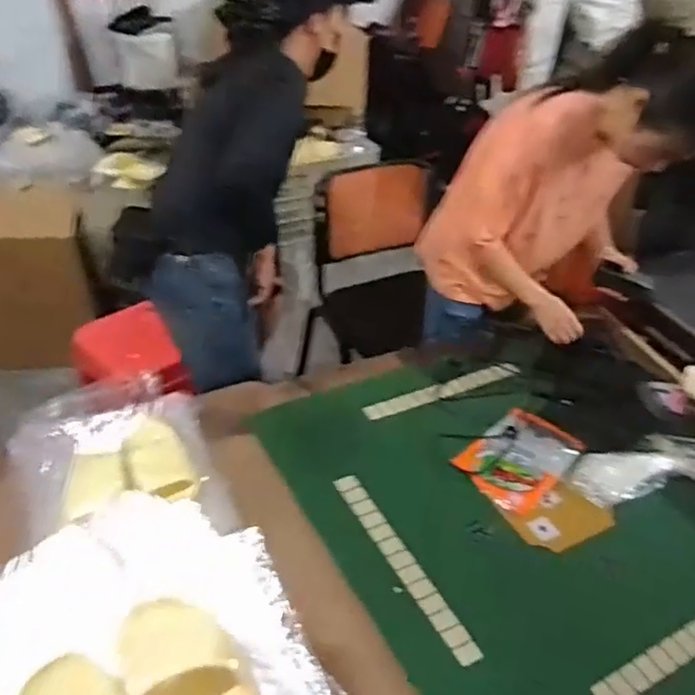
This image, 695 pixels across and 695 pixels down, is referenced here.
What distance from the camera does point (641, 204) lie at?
2244mm

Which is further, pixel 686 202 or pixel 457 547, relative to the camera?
pixel 686 202

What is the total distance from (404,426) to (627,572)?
0.528 metres

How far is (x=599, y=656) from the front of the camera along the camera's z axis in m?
1.097

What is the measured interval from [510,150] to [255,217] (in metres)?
0.564

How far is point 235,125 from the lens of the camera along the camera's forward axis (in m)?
1.332

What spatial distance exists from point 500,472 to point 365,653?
495 millimetres

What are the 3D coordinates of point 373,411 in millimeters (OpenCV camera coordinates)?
(57, 146, 1362)

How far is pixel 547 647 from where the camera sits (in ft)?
3.772

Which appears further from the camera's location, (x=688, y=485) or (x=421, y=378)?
(x=421, y=378)

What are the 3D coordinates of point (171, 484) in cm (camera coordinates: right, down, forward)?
(-31.7, 25.1, 110.0)

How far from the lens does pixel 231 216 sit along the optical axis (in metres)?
1.406

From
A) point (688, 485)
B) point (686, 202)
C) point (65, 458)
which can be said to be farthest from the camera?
point (686, 202)

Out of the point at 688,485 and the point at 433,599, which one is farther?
the point at 688,485

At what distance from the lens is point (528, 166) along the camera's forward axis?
4.457 ft

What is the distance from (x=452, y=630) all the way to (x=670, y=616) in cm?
45.7

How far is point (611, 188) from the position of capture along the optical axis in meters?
1.487

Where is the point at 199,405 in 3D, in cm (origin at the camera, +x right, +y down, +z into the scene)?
(-30.7, 12.6, 129.2)

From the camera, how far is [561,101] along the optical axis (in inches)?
51.11

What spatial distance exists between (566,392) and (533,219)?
417 millimetres

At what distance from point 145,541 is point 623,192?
217.3 centimetres

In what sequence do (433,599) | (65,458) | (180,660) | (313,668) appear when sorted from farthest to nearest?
(65,458), (433,599), (313,668), (180,660)

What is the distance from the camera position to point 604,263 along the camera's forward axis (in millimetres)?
1713
